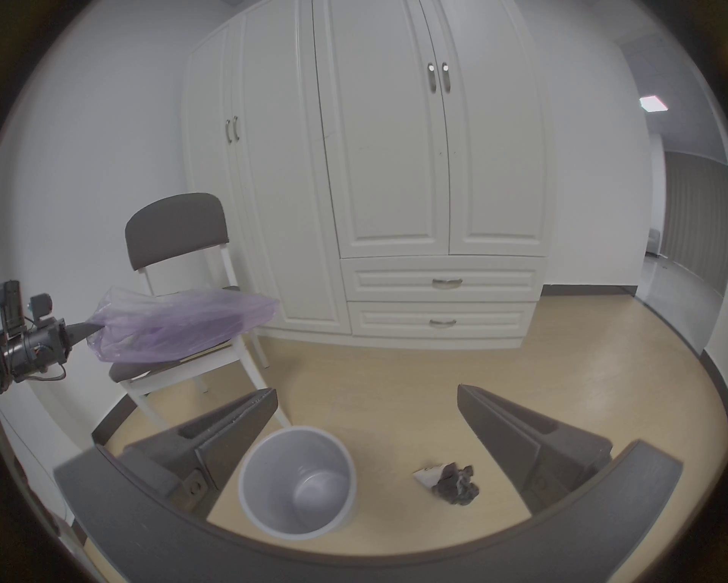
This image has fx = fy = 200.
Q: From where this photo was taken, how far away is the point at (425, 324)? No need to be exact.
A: 80 cm.
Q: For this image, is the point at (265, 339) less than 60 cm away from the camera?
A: Nope.
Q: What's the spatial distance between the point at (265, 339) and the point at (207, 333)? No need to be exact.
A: 77 cm.
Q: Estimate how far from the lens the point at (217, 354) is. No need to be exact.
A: 38 cm.
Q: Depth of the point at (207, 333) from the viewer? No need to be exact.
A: 35 cm.
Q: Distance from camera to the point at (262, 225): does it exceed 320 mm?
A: Yep.
